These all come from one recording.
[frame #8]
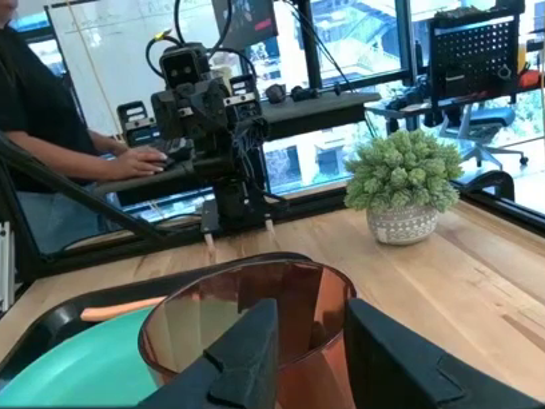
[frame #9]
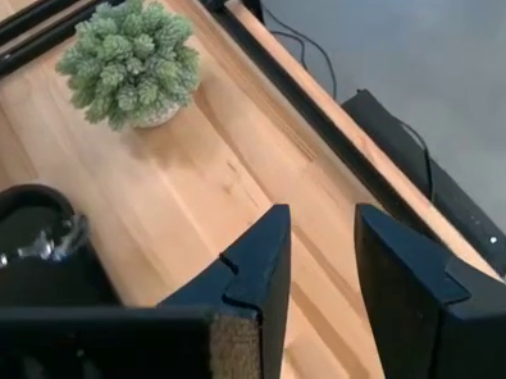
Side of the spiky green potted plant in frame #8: right.
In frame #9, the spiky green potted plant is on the left.
